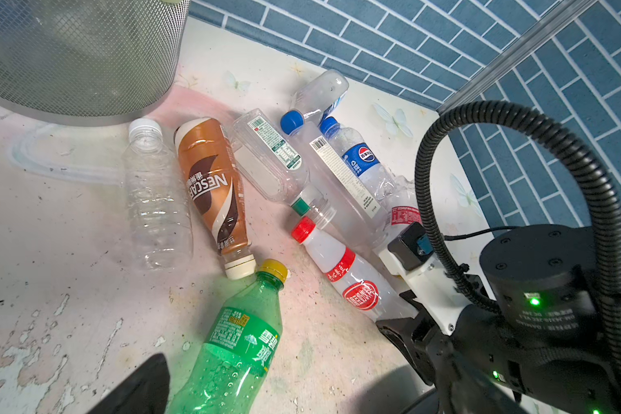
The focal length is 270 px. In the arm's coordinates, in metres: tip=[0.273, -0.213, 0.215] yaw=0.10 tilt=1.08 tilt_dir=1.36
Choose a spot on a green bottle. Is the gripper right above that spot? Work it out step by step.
Green bottle: at (215, 397)
Spot straight below the gripper: (194, 374)
Offset right in the image ≈ 0.016 m
Offset up in the image ≈ -0.014 m
Image right, in the arm's axes = (cos(yaw), sin(yaw)) = (cos(0.10), sin(0.10)) = (0.995, 0.100)
Image up, in the arm's axes = (-sin(yaw), cos(yaw)) = (-0.100, 0.995)
Move = offset right × image right + offset up × image up = 0.016 × (0.995, 0.100) + (-0.014) × (-0.100, 0.995) = (0.017, -0.012) m
Goal = tip + move = (0.273, -0.213) + (0.017, -0.012) = (0.290, -0.225) m
Distance to move = √(0.017² + (-0.012)²) = 0.021 m
Lined up (within 0.02 m)? 0.021 ≥ 0.02, so no
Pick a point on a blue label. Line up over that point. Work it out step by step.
Blue label: at (359, 159)
Spot straight below the gripper: (194, 374)
Offset right in the image ≈ 0.193 m
Offset up in the image ≈ 0.268 m
Image right, in the arm's axes = (cos(yaw), sin(yaw)) = (cos(0.10), sin(0.10)) = (0.995, 0.100)
Image up, in the arm's axes = (-sin(yaw), cos(yaw)) = (-0.100, 0.995)
Move = offset right × image right + offset up × image up = 0.193 × (0.995, 0.100) + 0.268 × (-0.100, 0.995) = (0.165, 0.286) m
Goal = tip + move = (0.273, -0.213) + (0.165, 0.286) = (0.438, 0.073) m
Distance to move = √(0.165² + 0.286²) = 0.330 m
Lined up before the move (within 0.02 m)? 0.330 ≥ 0.02, so no
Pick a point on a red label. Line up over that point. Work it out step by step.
Red label: at (362, 297)
Spot straight below the gripper: (194, 374)
Offset right in the image ≈ 0.178 m
Offset up in the image ≈ 0.075 m
Image right, in the arm's axes = (cos(yaw), sin(yaw)) = (cos(0.10), sin(0.10)) = (0.995, 0.100)
Image up, in the arm's axes = (-sin(yaw), cos(yaw)) = (-0.100, 0.995)
Move = offset right × image right + offset up × image up = 0.178 × (0.995, 0.100) + 0.075 × (-0.100, 0.995) = (0.170, 0.092) m
Goal = tip + move = (0.273, -0.213) + (0.170, 0.092) = (0.443, -0.121) m
Distance to move = √(0.170² + 0.092²) = 0.193 m
Lined up before the move (within 0.02 m)? 0.193 ≥ 0.02, so no
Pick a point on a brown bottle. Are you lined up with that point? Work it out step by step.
Brown bottle: at (210, 174)
Spot straight below the gripper: (194, 374)
Offset right in the image ≈ -0.018 m (measured parallel to the ground, though from here the point appears right of the landing spot)
Offset up in the image ≈ 0.168 m
Image right, in the arm's axes = (cos(yaw), sin(yaw)) = (cos(0.10), sin(0.10)) = (0.995, 0.100)
Image up, in the arm's axes = (-sin(yaw), cos(yaw)) = (-0.100, 0.995)
Move = offset right × image right + offset up × image up = -0.018 × (0.995, 0.100) + 0.168 × (-0.100, 0.995) = (-0.035, 0.165) m
Goal = tip + move = (0.273, -0.213) + (-0.035, 0.165) = (0.238, -0.048) m
Distance to move = √((-0.035)² + 0.165²) = 0.169 m
Lined up (within 0.02 m)? 0.169 ≥ 0.02, so no
